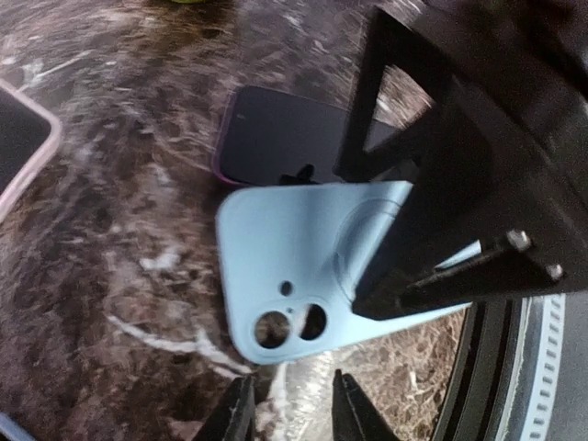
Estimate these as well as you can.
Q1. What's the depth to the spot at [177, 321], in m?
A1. Depth: 0.132 metres.

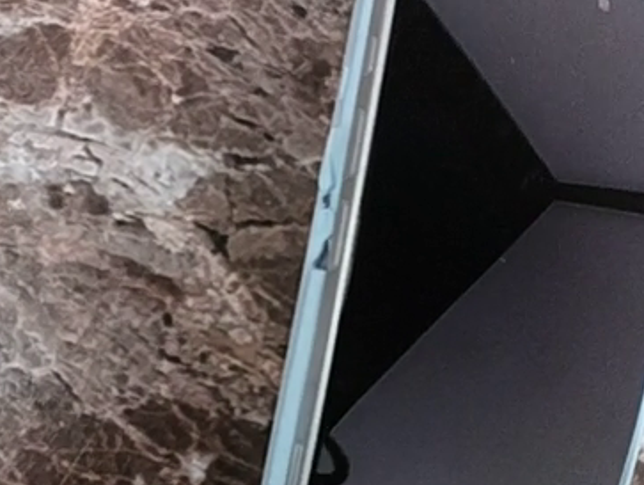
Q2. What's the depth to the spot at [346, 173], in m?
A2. Depth: 0.092 metres.

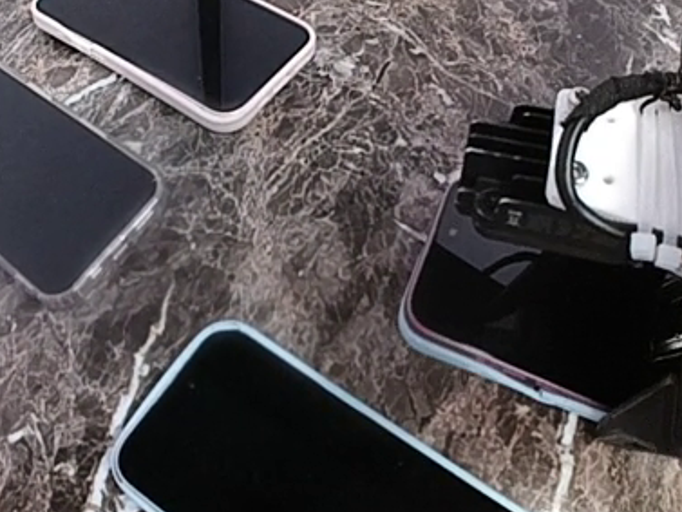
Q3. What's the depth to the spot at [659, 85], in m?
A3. Depth: 0.159 metres.

